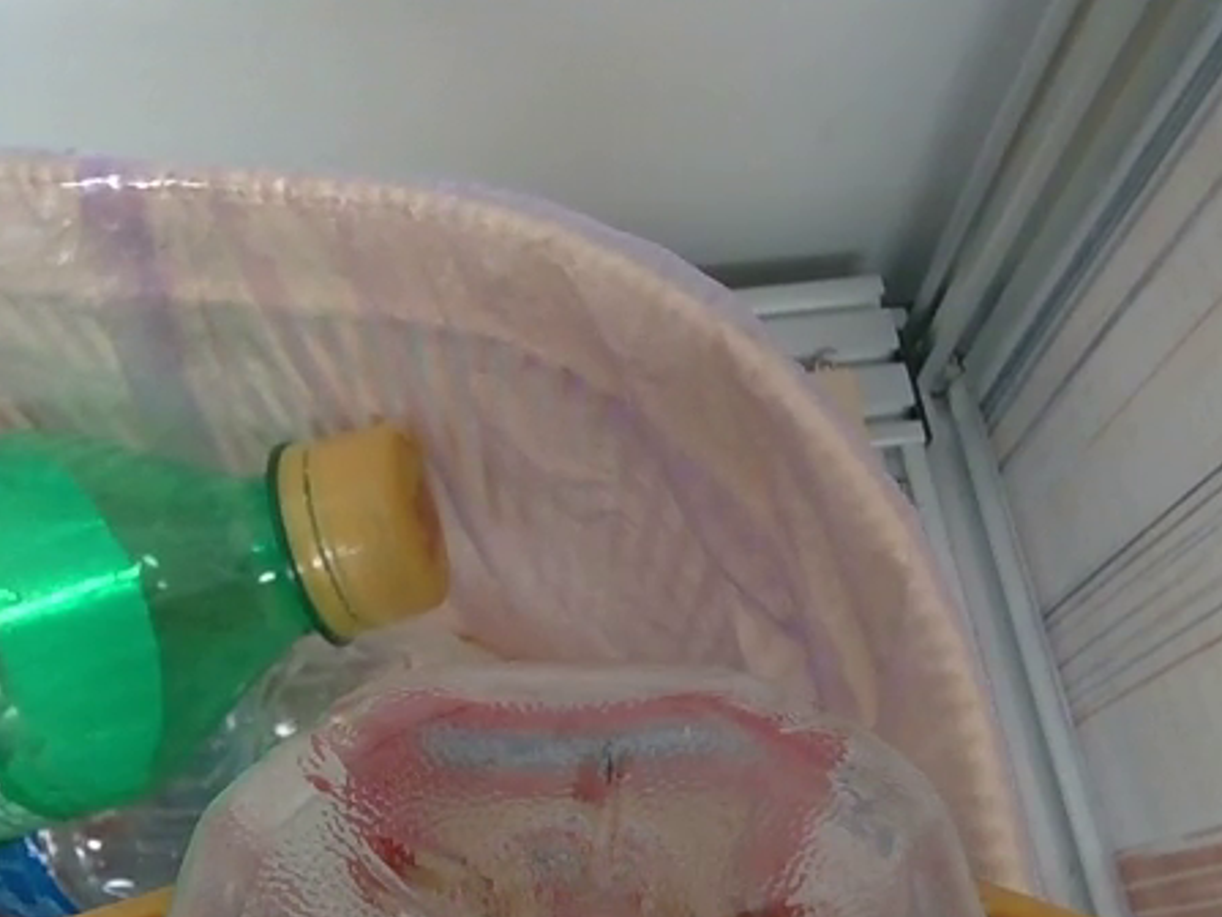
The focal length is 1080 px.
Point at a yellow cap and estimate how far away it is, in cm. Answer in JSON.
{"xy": [366, 530], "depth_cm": 15.5}
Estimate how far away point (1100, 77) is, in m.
0.352
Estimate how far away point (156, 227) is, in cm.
13.5
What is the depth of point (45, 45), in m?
0.387
